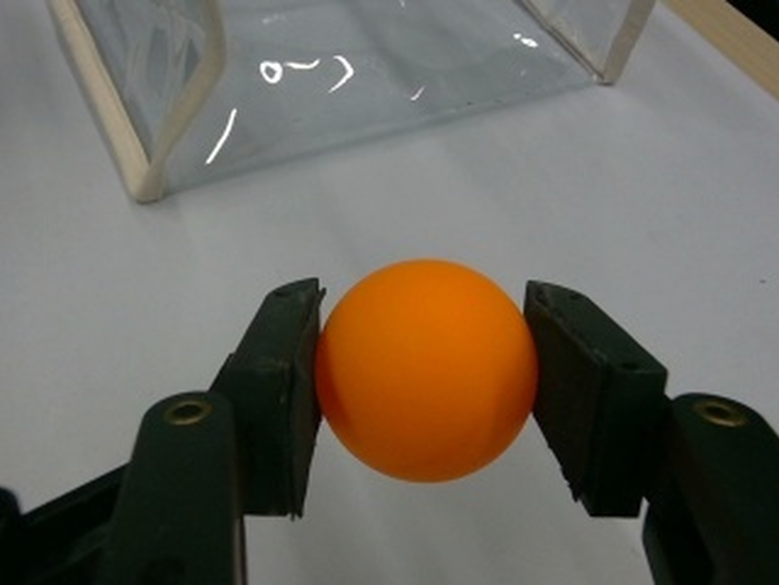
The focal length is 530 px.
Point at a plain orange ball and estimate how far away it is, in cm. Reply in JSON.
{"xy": [424, 352], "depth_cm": 8.0}
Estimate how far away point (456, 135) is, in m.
0.24
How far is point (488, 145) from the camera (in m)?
0.24
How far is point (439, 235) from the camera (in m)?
0.21
